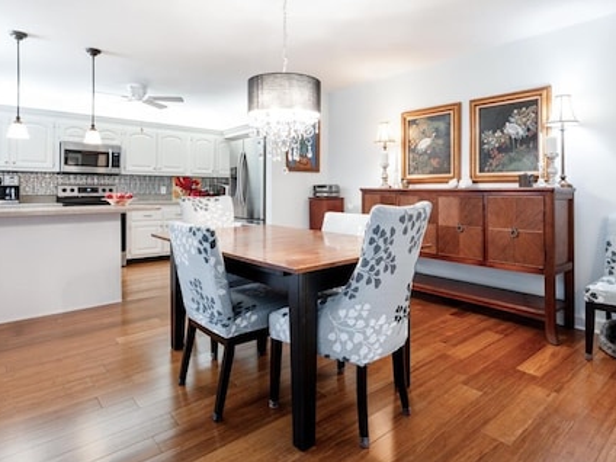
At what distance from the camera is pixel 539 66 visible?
301 cm

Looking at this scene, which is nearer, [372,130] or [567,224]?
[567,224]

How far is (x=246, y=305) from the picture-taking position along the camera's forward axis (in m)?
1.95

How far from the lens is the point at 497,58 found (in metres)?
3.24

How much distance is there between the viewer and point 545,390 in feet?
6.81

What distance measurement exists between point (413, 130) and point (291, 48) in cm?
153

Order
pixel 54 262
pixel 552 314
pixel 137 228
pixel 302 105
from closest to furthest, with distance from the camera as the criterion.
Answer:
pixel 302 105 → pixel 552 314 → pixel 54 262 → pixel 137 228

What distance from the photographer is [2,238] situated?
3112 millimetres

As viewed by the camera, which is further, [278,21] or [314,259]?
[278,21]

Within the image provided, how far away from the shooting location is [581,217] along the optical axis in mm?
2927

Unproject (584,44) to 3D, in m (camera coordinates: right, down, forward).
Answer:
(2.12, -1.43, 2.77)

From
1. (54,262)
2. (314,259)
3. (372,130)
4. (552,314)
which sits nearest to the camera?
(314,259)

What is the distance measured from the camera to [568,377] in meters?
2.21

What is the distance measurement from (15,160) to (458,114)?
546 cm

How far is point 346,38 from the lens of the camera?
308 cm

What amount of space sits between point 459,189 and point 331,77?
2.01 meters

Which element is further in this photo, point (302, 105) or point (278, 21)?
point (278, 21)

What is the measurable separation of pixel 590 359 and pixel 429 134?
2339mm

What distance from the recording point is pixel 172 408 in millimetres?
1949

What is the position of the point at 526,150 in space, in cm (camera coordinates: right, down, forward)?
(184, -69, 312)

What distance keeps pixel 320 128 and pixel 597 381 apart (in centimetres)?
377

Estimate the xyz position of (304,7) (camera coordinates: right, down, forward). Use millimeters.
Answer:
(-21, -1559, 2556)

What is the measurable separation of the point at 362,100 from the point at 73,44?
9.64 ft
